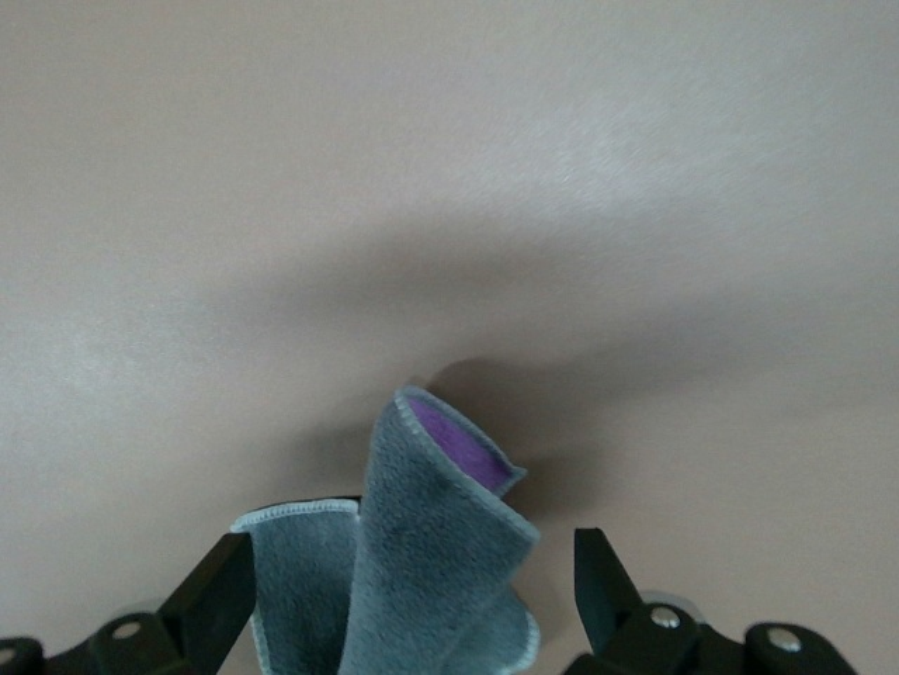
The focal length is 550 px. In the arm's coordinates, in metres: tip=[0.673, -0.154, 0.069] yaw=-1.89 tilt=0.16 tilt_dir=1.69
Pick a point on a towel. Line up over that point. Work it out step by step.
Towel: pixel (391, 587)
Where the gripper would land: (431, 498)
Offset right in the image ≈ -0.015 m
Offset up in the image ≈ -0.034 m
Image right, in the arm's axes = (cos(yaw), sin(yaw)) = (cos(-1.89), sin(-1.89)) = (-0.314, -0.949)
Image up, in the arm's axes = (-sin(yaw), cos(yaw)) = (0.949, -0.314)
Move = offset right · image right + offset up · image up = -0.015 · (-0.314, -0.949) + (-0.034) · (0.949, -0.314) = (-0.028, 0.025) m
New position = tip + move = (0.673, -0.154) + (-0.028, 0.025) = (0.645, -0.129) m
Length of the move = √((-0.028)² + 0.025²) = 0.038 m
Lined up to begin with (within 0.02 m)? 0.038 ≥ 0.02, so no
